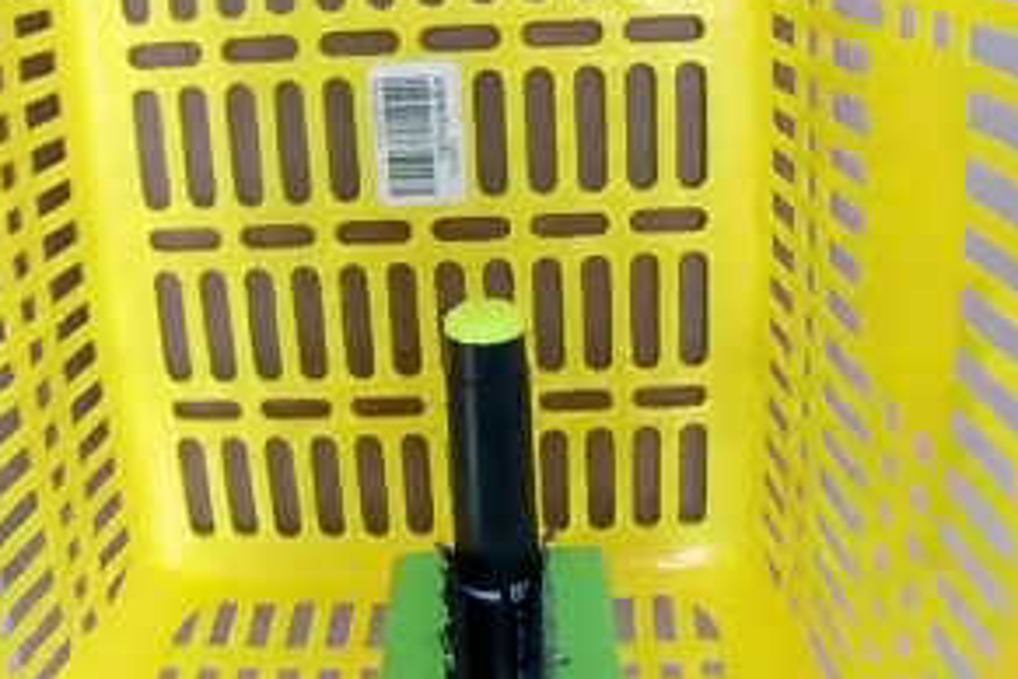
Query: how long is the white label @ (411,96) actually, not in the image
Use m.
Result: about 0.039 m
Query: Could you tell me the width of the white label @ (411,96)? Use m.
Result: about 0.024 m
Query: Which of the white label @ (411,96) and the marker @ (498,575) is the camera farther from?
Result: the white label
